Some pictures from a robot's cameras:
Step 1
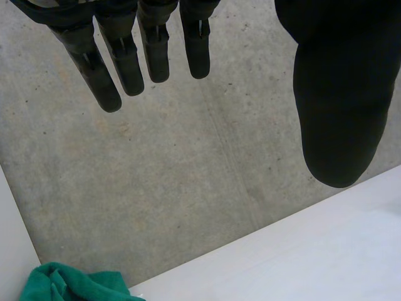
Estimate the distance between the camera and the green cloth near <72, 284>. Close to 522 mm.
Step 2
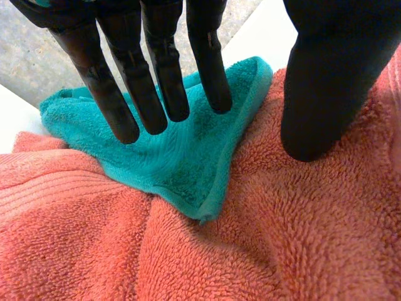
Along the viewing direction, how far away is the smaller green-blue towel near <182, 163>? 154 mm.
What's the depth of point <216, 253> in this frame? Its depth is about 99 mm.
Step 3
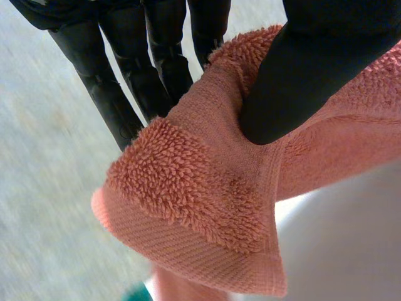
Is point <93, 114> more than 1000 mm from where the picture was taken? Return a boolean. False
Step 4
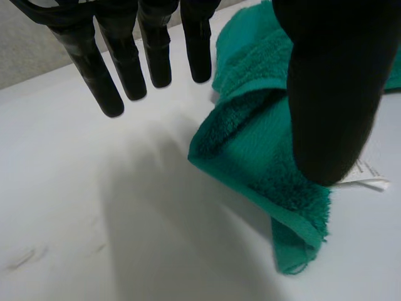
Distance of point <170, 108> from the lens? About 263 mm.
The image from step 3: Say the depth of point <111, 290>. Roughly 530 mm.
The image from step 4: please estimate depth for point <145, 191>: Estimated at 173 mm.
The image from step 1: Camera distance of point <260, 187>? Roughly 721 mm.
